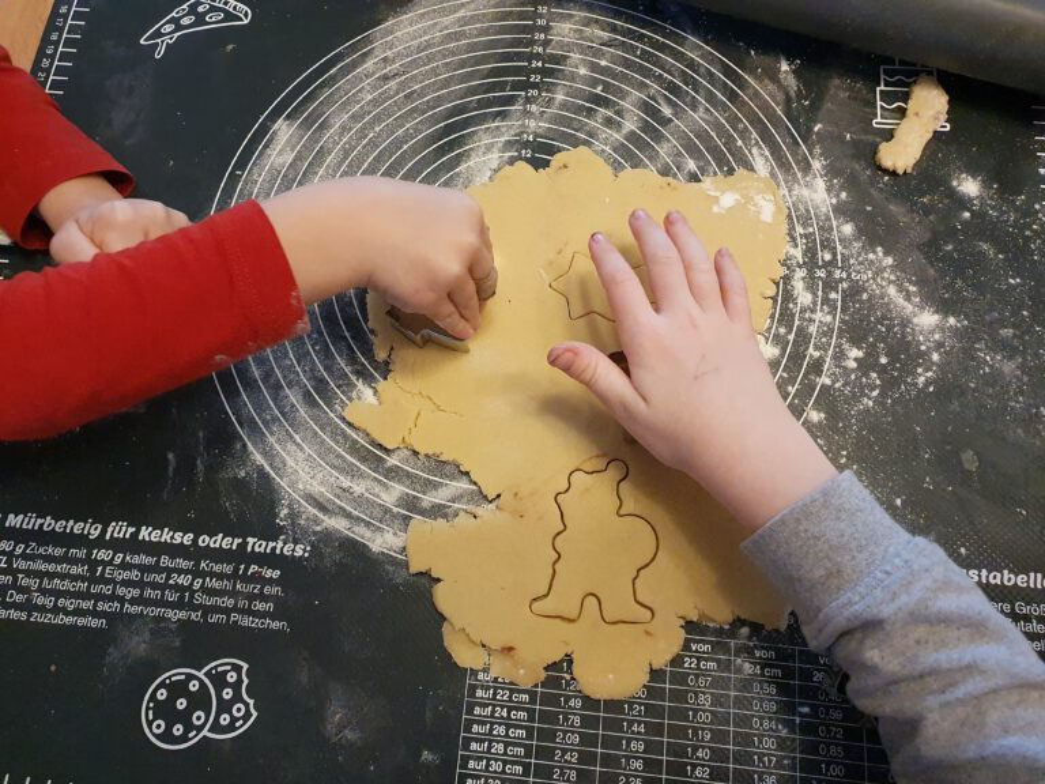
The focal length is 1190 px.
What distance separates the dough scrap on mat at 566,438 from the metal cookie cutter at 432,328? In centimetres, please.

Around 9.4cm.

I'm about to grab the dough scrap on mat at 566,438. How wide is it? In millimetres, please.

My estimate is 219mm.

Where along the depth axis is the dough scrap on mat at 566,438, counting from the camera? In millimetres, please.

Estimated at 639mm.

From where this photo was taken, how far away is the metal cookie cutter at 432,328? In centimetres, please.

Somewhere near 64.8cm.

